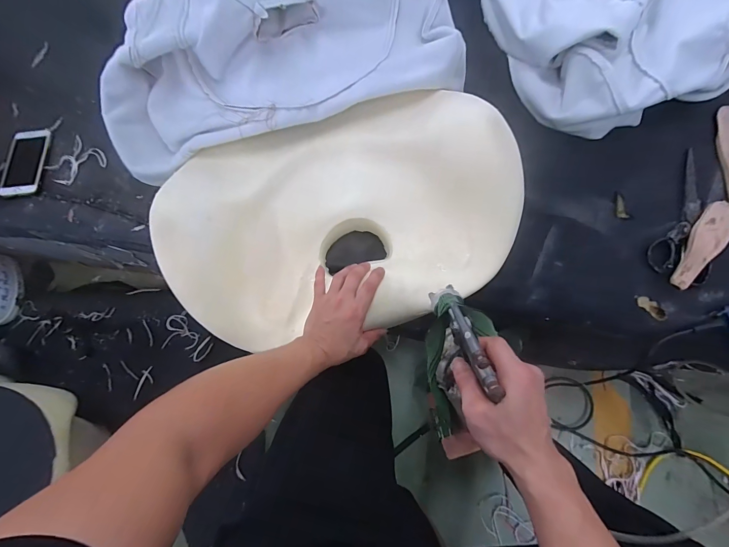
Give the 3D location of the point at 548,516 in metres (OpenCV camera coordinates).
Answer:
(0.160, 0.211, 0.299)

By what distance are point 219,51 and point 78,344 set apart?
2.721 feet

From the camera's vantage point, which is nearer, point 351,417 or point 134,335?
point 351,417

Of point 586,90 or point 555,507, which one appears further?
point 586,90

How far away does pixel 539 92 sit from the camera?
71.9 cm

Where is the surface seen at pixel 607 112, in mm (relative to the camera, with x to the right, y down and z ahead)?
(426, -282, 604)

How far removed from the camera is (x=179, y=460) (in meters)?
0.255

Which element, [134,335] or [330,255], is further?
[134,335]

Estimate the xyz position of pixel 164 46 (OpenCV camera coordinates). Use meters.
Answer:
(-0.299, -0.340, 0.515)

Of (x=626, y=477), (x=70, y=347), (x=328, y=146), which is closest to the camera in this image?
(x=328, y=146)

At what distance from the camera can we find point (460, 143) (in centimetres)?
54.7

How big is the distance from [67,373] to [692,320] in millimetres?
1326

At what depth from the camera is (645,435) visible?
0.818 m

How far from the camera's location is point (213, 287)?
0.535 m

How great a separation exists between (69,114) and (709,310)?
128.8 cm

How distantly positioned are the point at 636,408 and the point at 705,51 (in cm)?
75.3

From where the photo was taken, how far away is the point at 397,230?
23.22 inches

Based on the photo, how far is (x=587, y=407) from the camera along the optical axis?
83.4 centimetres

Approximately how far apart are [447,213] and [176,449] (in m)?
0.488

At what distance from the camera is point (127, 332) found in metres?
0.898

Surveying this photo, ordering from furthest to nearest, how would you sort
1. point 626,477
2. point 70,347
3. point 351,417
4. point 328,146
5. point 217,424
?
point 70,347 → point 626,477 → point 328,146 → point 351,417 → point 217,424

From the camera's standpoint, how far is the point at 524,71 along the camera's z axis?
2.418 feet

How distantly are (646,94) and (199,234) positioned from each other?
2.600ft
